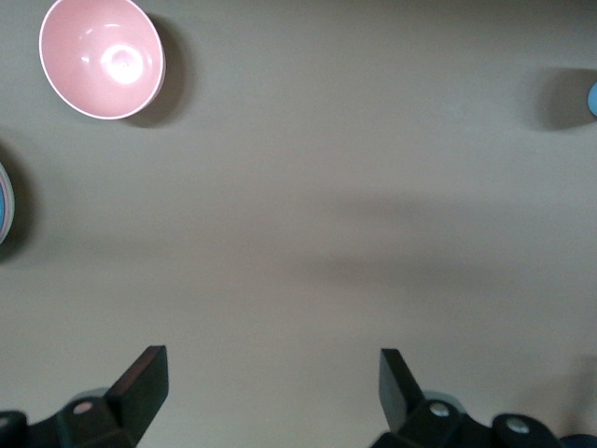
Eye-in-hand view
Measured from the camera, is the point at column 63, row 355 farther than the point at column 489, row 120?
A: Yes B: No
A

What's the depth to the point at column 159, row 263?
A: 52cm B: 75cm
A

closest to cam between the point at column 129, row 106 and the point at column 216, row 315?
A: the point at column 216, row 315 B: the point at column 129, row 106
B

